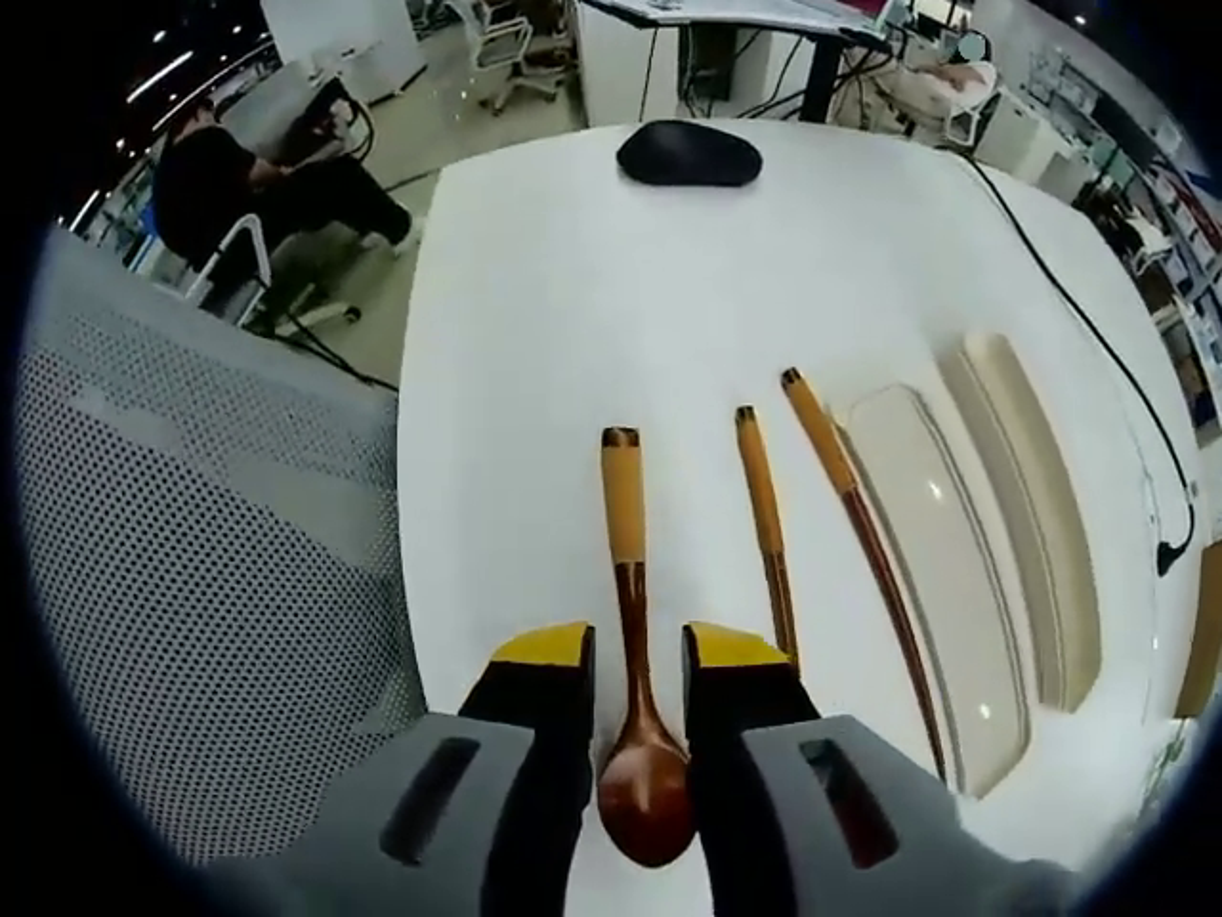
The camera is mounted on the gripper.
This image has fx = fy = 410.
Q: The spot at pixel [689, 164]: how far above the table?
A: It's 0.015 metres up.
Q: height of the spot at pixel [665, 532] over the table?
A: Its height is 0.000 metres.
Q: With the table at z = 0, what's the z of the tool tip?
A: I'd estimate 0.019 metres.
